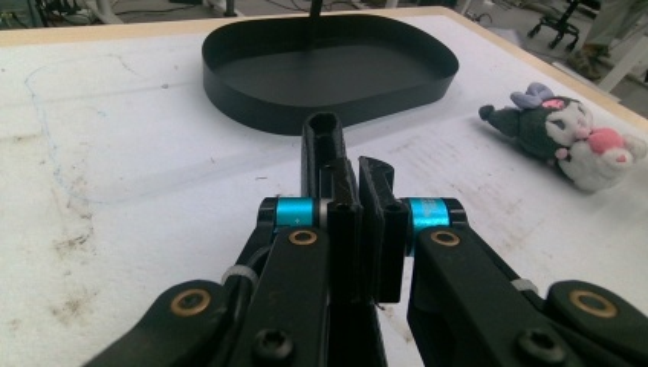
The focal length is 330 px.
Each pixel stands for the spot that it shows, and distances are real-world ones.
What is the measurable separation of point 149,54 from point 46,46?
0.273ft

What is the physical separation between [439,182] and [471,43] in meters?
0.393

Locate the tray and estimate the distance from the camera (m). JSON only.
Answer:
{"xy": [329, 84], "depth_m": 0.347}

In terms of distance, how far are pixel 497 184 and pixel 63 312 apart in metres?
0.317

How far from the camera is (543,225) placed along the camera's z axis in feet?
0.878

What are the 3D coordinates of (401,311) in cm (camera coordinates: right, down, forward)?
(4.6, 7.5, 19.2)

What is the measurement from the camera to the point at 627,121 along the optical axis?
0.463 metres

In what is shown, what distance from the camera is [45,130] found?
9.01 inches

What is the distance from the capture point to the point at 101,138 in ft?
0.770

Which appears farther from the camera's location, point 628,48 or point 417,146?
point 628,48

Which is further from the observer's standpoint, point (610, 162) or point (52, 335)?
point (610, 162)

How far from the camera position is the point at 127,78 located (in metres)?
0.288

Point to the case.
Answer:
(324, 153)

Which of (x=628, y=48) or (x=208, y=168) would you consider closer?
(x=208, y=168)

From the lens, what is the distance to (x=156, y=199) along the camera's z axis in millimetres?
210

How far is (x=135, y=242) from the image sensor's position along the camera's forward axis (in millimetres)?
187

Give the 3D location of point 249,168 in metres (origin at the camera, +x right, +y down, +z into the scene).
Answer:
(-0.054, -0.010, 0.244)

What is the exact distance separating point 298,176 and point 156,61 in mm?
191

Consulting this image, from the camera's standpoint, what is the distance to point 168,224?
20.0 cm
